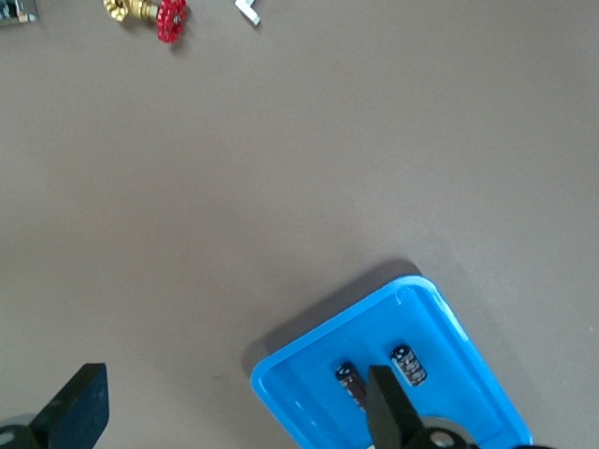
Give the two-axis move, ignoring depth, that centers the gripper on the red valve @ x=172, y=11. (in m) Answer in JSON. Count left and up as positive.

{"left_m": 0.083, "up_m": 0.246}

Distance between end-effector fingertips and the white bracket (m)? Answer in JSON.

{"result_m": 0.403}

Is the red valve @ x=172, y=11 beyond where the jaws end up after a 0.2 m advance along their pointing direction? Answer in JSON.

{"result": true}

